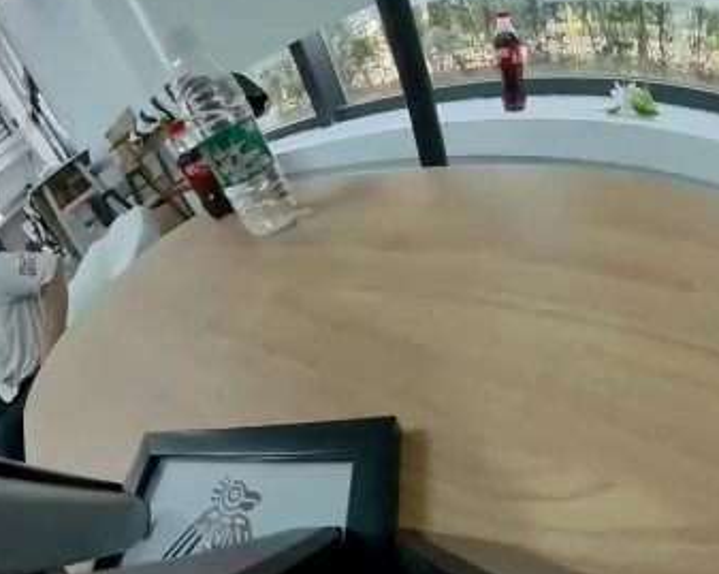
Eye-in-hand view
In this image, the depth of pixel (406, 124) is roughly 92 centimeters.
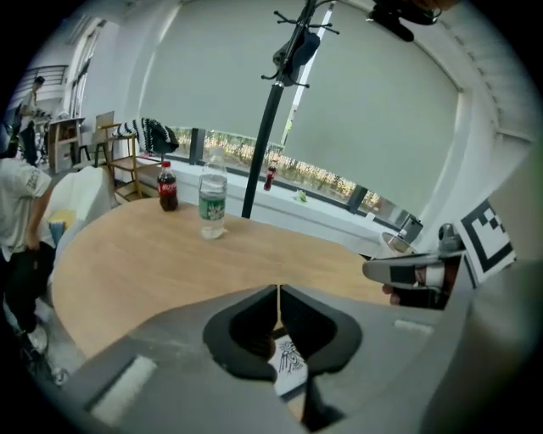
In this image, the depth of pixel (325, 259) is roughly 37 centimeters.
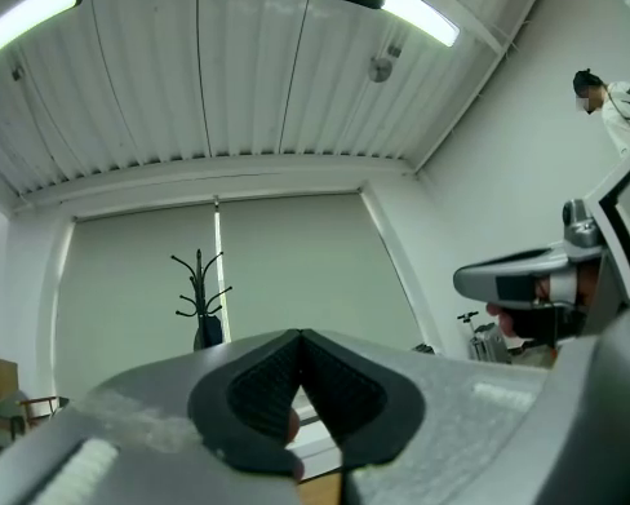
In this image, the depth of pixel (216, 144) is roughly 150 centimeters.
